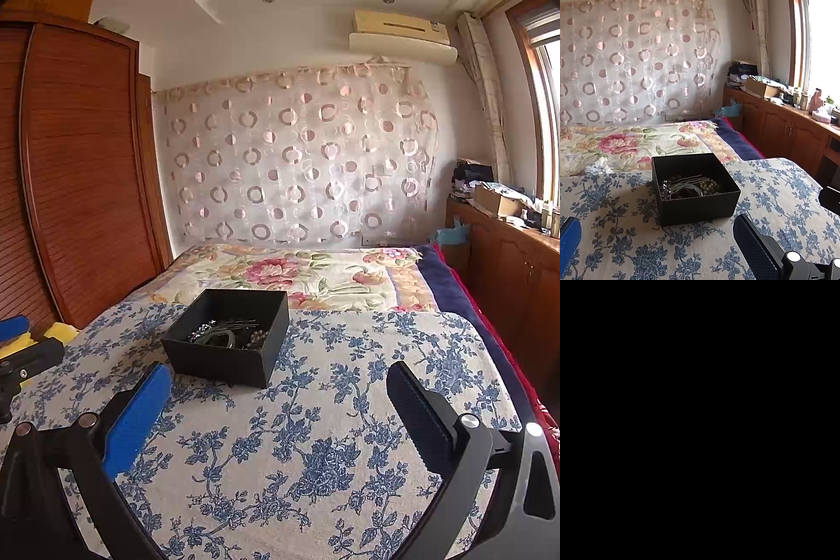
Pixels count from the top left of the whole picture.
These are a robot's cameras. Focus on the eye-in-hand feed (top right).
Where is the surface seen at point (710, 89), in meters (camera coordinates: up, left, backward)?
(0.617, -0.144, -2.315)

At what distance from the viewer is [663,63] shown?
6.546ft

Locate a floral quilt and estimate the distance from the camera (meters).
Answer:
(627,145), 1.131 meters

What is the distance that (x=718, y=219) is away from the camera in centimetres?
30.1

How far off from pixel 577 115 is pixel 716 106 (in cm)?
170.4

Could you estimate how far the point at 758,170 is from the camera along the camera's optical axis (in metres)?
0.463

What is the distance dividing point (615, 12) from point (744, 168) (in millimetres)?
2049

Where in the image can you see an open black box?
(695, 190)

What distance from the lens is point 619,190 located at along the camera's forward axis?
33.5 cm

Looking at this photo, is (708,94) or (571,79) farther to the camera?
(708,94)

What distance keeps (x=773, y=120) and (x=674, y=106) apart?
3.765 feet

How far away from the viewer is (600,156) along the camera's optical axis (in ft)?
3.189

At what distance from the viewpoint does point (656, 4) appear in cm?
169.2

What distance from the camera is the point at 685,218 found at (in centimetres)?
27.6

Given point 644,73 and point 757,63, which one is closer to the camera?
point 644,73

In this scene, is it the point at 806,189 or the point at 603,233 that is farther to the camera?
the point at 806,189

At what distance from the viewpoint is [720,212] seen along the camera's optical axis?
0.970ft

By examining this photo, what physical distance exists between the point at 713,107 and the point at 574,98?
5.476 ft

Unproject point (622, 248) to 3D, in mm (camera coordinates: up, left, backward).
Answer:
(-154, 104, -220)
